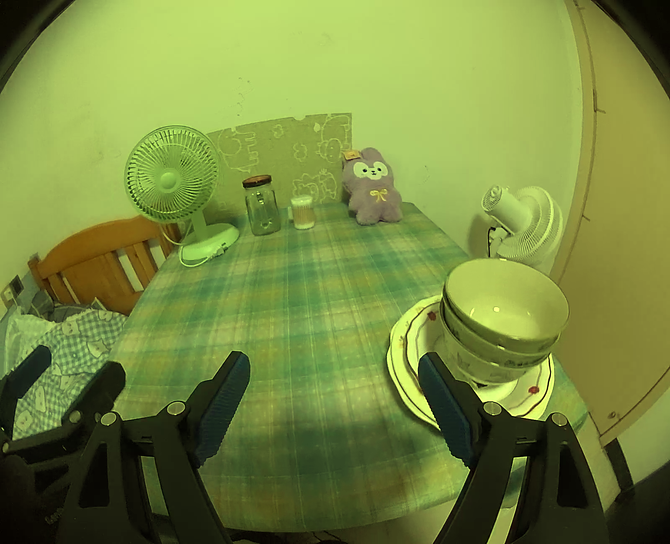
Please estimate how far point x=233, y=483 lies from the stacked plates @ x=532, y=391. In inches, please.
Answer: 12.2
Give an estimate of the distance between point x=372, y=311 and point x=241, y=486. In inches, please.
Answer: 11.3
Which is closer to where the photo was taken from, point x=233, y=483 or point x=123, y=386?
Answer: point x=123, y=386
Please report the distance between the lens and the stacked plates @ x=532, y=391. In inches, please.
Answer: 7.3
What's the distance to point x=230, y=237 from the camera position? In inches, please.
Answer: 23.7
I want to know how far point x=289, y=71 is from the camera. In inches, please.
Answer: 19.2
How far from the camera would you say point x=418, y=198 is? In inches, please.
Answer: 29.7
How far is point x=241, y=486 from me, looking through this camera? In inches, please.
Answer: 7.2
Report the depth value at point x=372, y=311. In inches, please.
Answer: 14.8
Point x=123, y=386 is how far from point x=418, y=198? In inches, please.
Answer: 32.8
